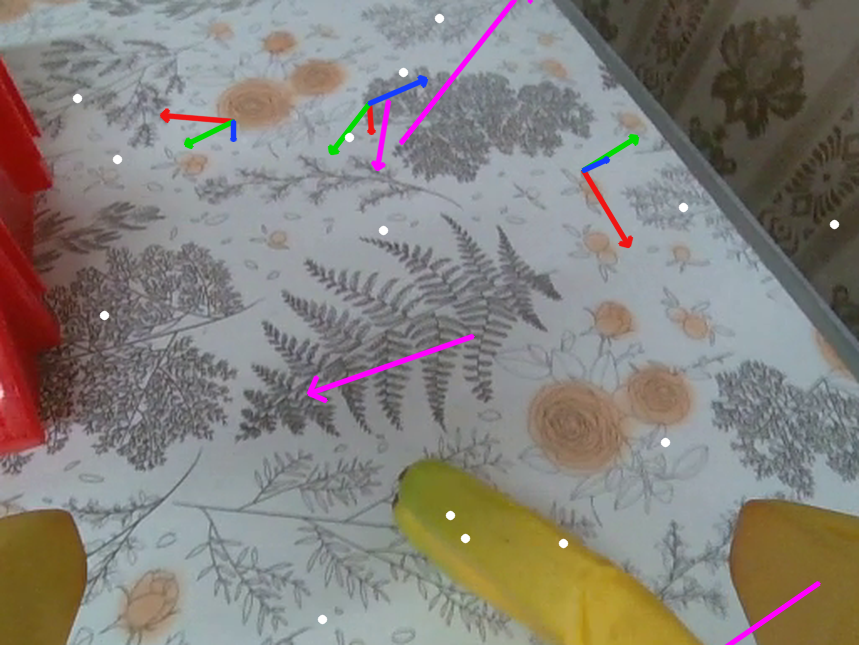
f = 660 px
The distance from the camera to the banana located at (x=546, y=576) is 184 millimeters.
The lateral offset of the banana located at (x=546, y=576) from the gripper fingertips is 41 millimeters right.
